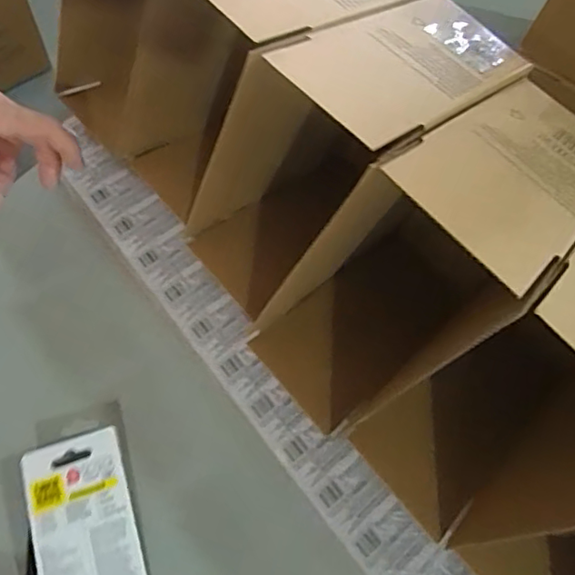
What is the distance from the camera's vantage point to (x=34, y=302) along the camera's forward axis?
0.473 meters

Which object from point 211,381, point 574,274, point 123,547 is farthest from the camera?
point 211,381

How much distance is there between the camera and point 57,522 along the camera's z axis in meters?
0.415

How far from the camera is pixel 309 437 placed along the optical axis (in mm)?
429

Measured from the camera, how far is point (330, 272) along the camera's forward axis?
17.77 inches

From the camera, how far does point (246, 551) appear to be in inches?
17.07

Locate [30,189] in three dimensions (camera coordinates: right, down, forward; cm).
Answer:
(-24.6, -9.5, 50.4)

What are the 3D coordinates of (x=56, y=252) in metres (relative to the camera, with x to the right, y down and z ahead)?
(-0.213, -0.035, 0.496)

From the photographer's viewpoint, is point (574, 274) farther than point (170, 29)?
No

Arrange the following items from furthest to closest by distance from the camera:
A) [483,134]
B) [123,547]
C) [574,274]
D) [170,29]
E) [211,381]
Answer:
[211,381] > [123,547] > [170,29] > [483,134] > [574,274]

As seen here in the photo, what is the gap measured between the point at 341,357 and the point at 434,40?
0.243m

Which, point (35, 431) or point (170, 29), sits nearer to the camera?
point (170, 29)

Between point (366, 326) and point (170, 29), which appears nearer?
point (170, 29)

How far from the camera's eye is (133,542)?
42.4 centimetres

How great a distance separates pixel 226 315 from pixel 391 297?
140 mm

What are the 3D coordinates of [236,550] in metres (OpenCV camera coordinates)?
(-0.039, 0.188, 0.433)

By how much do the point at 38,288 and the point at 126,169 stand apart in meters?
0.131

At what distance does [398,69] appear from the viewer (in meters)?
0.330

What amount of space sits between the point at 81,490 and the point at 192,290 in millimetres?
166

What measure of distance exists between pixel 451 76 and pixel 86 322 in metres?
0.354

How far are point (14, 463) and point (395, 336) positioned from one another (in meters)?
0.318

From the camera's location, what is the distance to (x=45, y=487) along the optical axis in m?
0.419

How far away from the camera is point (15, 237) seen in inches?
19.26
